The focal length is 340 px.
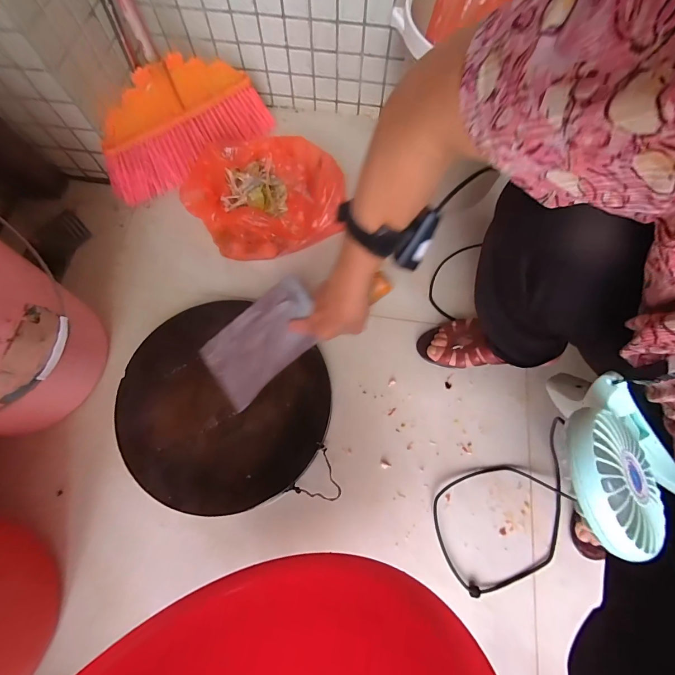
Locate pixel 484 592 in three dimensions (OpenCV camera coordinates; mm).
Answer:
(209, 361, 484)

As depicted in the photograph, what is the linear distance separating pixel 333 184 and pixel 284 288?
0.774 feet

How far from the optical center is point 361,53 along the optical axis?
0.674 meters

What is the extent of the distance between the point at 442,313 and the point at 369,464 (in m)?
0.304

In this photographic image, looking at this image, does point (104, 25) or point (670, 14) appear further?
point (104, 25)

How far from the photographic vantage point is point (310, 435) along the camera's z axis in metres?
0.546

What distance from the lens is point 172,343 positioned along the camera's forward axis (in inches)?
22.60

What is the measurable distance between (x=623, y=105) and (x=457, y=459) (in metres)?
0.522

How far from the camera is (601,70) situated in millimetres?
135

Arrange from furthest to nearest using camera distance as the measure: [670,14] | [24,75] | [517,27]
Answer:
[24,75] → [517,27] → [670,14]

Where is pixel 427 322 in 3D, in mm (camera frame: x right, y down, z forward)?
(167, -29, 633)

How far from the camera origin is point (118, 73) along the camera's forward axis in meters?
0.623

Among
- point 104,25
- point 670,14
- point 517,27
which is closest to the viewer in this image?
point 670,14

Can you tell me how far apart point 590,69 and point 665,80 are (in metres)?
0.034

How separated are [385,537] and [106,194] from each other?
2.825 feet

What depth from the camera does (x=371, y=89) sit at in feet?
2.411

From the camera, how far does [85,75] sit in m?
0.556

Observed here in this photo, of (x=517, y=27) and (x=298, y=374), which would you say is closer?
(x=517, y=27)

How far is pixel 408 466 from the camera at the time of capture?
548 millimetres

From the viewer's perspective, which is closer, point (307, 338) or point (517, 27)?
point (517, 27)

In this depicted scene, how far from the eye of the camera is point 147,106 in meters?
0.609

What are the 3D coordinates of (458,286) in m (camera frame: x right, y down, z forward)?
(0.233, -0.099, 0.657)

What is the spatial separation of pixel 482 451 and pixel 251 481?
370 millimetres
